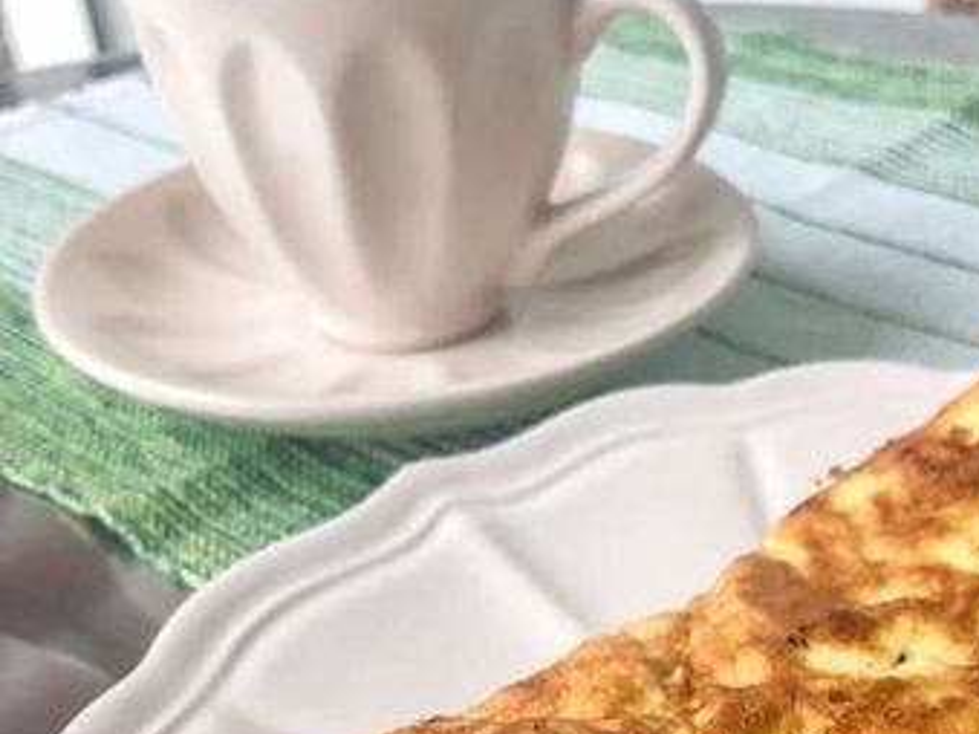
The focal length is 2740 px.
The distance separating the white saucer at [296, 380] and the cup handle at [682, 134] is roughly 8.6 centimeters.
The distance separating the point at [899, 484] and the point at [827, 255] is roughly 14.9 centimeters.
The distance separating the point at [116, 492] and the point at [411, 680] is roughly 9.4 centimeters.
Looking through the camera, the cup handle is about 50.9 centimeters away.
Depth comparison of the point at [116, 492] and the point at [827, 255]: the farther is the point at [827, 255].
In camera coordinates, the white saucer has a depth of 49.4 centimeters.
